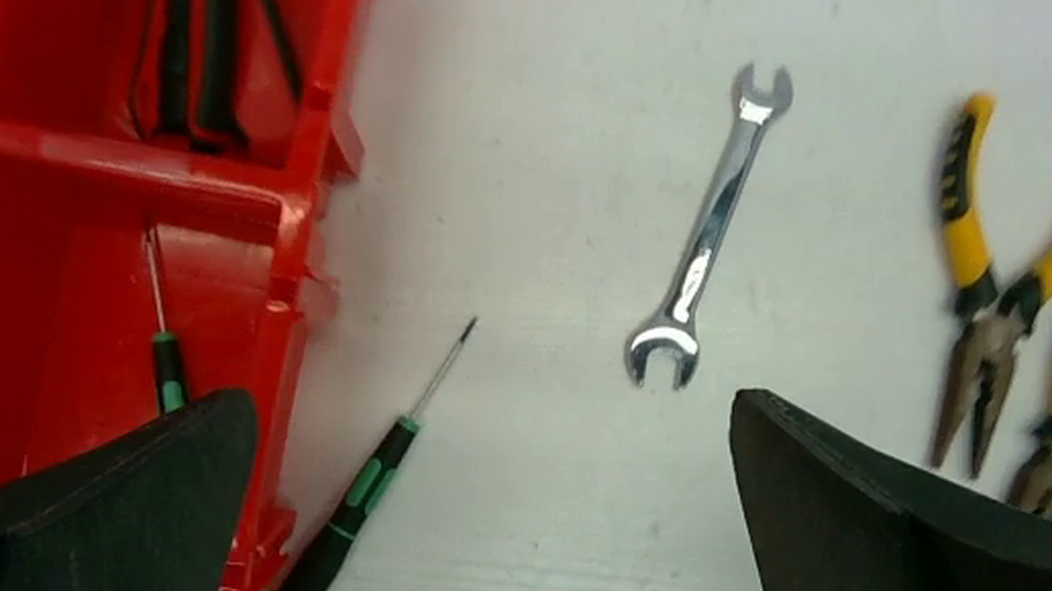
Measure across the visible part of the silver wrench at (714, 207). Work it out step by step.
True size ≈ 12.1 cm
Edge pixels: (663, 350), (756, 91)
Apparent size = √((756 - 663)² + (350 - 91)²) = 275 px
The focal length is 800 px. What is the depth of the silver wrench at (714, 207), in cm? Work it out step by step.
Depth = focal length × true size / apparent size = 800 × 12.1 / 275 = 35.2 cm
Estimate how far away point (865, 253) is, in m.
0.342
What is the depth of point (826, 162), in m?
0.345
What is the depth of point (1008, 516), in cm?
8.5
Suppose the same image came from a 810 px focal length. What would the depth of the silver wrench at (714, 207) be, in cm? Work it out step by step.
Depth = focal length × true size / apparent size = 810 × 12.1 / 275 = 35.6 cm
